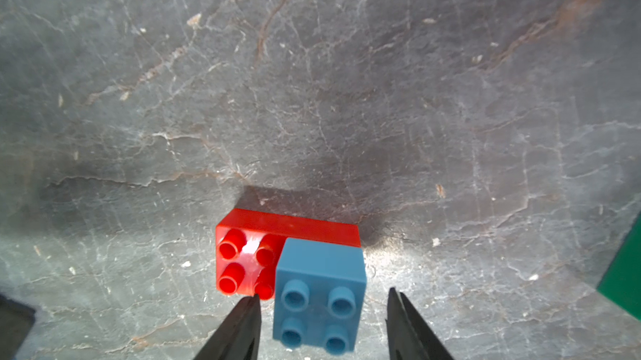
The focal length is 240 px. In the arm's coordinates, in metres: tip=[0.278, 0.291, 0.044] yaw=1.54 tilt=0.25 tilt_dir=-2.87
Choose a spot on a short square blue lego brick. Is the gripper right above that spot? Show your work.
Short square blue lego brick: at (321, 280)
Spot straight below the gripper: (321, 315)
Error right in the picture ≈ 0.000 m
Error up in the picture ≈ 0.019 m
Picture right, in the arm's axes = (cos(yaw), sin(yaw)) = (cos(1.54), sin(1.54)) = (0.031, 1.000)
Picture up, in the arm's axes = (-sin(yaw), cos(yaw)) = (-1.000, 0.031)
Move = error right × picture right + error up × picture up = 0.000 × (0.031, 1.000) + 0.019 × (-1.000, 0.031) = (-0.019, 0.001) m
Goal = tip + move = (0.278, 0.291) + (-0.019, 0.001) = (0.259, 0.292) m
Distance to move = √((-0.019)² + 0.001²) = 0.019 m
Lined up (within 0.02 m)? 0.019 < 0.02, so yes
